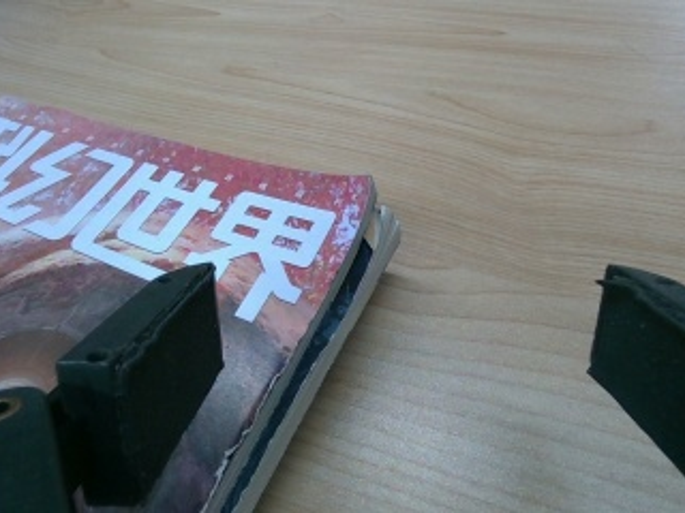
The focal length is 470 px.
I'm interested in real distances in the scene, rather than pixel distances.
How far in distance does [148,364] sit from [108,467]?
1.5 centimetres

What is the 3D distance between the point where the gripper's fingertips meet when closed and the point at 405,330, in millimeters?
49

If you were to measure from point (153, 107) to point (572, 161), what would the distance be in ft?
0.680

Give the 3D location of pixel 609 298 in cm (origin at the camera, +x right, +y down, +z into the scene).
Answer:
(5.1, 0.8, 8.6)

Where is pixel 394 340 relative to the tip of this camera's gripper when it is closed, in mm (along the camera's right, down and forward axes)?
(3, 20, 43)

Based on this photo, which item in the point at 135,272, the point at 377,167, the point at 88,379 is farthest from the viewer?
the point at 377,167

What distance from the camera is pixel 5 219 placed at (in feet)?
0.549

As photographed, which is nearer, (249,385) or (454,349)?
(249,385)

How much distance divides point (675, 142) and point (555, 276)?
0.286ft

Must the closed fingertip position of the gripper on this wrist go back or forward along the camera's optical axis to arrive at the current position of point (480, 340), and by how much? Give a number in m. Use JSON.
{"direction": "forward", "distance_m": 0.039}

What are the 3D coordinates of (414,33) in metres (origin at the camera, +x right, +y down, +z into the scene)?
(0.040, -0.123, 0.254)

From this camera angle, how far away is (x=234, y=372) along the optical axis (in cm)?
12.0

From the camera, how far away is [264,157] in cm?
21.4

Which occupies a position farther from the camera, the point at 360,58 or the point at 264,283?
the point at 360,58

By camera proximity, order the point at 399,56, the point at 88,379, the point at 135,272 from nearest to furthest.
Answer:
1. the point at 88,379
2. the point at 135,272
3. the point at 399,56

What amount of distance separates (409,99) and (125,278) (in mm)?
151

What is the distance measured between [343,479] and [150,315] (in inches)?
3.39

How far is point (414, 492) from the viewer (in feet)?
0.424

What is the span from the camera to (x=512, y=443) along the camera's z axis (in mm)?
132

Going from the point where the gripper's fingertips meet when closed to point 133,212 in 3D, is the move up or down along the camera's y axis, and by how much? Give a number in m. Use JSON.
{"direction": "up", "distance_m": 0.023}

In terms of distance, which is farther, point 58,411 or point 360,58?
point 360,58

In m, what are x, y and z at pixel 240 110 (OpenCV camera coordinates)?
(-0.051, -0.074, 0.236)

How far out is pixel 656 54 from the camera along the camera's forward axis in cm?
21.6

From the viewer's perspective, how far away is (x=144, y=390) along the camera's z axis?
69 millimetres

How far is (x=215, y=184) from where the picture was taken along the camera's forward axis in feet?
0.525

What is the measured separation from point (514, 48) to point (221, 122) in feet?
0.505

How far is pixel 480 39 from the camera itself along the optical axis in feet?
0.795
